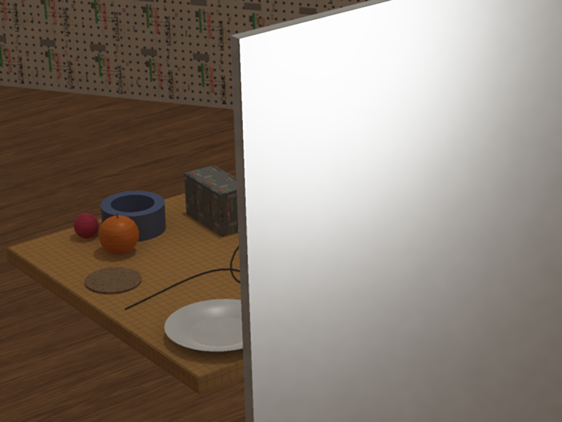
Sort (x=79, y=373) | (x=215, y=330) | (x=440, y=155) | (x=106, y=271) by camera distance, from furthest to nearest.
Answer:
(x=79, y=373) → (x=106, y=271) → (x=215, y=330) → (x=440, y=155)

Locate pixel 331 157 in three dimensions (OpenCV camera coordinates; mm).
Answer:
(67, -72, 2307)

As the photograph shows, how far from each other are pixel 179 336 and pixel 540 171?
595 millimetres

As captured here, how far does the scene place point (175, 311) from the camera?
2.651 m

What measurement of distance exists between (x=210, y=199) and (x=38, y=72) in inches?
139.22

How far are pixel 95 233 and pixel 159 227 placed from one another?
0.109 m

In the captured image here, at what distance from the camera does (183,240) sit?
2.929 m

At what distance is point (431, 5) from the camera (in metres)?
2.332

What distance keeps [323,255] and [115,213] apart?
66.1cm

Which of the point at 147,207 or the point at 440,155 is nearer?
the point at 440,155

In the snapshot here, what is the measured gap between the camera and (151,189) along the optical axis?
548.1cm

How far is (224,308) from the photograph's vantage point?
2668 mm

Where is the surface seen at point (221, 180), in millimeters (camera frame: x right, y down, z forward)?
(-102, -53, 2959)

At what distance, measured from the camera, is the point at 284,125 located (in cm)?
224.0

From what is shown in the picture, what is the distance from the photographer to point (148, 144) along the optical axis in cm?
583.9

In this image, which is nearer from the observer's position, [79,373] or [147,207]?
[147,207]

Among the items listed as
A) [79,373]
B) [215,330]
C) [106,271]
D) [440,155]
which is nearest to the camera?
[440,155]

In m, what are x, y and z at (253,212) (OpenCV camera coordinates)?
(-0.036, 0.001, 2.254)

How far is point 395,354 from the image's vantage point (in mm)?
2506

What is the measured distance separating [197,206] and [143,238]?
0.118 meters

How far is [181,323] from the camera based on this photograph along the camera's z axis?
2.626 meters

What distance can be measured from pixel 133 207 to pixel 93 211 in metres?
2.355
